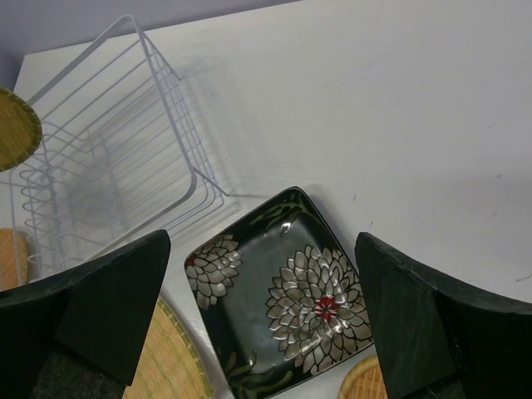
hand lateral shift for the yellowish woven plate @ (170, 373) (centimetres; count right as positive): -12.8
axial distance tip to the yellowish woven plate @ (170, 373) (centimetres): 1.2
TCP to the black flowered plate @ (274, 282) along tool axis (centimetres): 9.1
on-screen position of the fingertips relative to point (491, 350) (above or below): above
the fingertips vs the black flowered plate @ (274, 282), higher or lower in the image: higher
